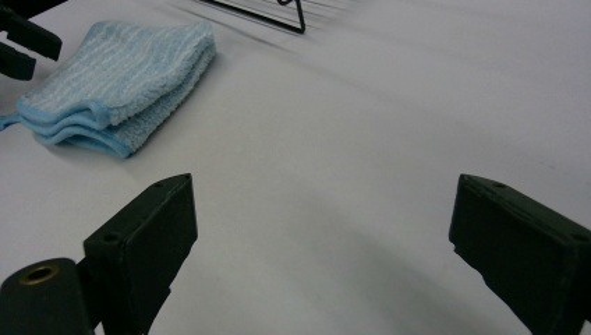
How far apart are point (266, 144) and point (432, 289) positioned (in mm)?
125

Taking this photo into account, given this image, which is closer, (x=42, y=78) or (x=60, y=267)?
(x=60, y=267)

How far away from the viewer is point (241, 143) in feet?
0.676

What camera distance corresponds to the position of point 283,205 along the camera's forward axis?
170mm

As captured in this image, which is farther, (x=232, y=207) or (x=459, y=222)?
(x=232, y=207)

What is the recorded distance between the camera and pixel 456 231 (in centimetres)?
9.2

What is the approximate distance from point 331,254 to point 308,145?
7.3 centimetres

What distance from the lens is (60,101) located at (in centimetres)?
24.1

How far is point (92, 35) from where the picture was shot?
304 mm

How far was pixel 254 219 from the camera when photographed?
168 millimetres

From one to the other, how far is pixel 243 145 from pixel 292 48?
4.44 inches

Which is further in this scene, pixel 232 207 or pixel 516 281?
pixel 232 207

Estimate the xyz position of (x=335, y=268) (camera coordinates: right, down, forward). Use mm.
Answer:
(19, 48, 144)

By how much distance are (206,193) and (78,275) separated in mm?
128

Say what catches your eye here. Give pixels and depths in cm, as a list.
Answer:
- towel (119,77): 24.8 cm

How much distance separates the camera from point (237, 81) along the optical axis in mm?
250

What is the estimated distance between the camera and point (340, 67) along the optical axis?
0.235 metres

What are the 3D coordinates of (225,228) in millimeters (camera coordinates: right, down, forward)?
(-39, 34, 169)
